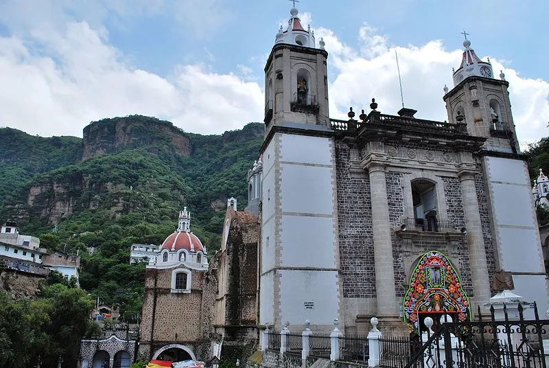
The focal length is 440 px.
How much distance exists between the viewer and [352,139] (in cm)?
1769

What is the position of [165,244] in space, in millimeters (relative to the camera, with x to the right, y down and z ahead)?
(-8229, 4595, 33469)

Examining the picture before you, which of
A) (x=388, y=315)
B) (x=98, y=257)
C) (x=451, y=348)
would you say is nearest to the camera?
(x=451, y=348)

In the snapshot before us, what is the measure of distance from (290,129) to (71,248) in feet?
193

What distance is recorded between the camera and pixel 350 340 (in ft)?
39.1

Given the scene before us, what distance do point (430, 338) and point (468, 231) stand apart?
12622mm

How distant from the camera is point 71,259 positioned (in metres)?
52.2

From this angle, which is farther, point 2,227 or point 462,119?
point 2,227

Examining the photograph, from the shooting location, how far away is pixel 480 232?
1709 cm

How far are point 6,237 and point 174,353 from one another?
3220 cm

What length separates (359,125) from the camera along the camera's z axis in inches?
690

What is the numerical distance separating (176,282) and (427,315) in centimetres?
2051

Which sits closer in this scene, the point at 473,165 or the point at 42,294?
the point at 473,165

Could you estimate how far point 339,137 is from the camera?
17656 millimetres

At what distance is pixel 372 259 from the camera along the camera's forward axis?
16.3 meters

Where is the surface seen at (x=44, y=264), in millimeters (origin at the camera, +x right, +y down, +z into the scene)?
(-25308, 8863, 48625)

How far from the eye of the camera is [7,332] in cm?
2112

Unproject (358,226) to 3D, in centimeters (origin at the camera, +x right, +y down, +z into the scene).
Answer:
(318, 162, 1673)

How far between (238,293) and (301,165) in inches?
350

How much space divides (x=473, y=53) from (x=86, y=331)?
95.6 ft

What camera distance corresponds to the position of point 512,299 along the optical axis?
9.07m

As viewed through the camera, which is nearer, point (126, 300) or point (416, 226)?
point (416, 226)

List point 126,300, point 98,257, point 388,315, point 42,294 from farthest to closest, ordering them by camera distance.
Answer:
point 98,257, point 126,300, point 42,294, point 388,315
